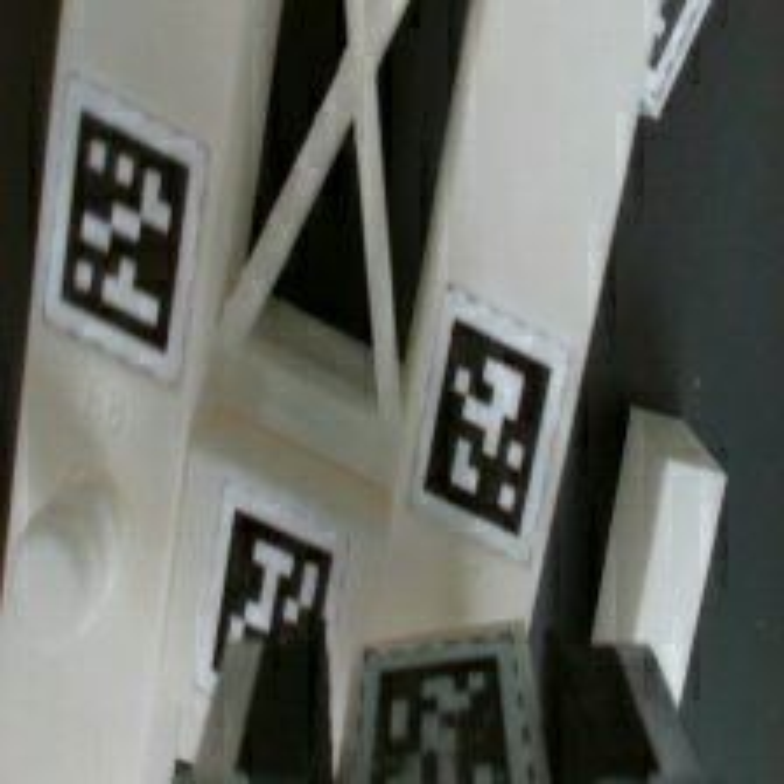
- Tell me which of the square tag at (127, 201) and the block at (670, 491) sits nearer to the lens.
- The square tag.
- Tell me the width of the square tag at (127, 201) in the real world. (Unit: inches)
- 1.3 in.
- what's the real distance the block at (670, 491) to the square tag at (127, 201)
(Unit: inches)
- 6.6 in.
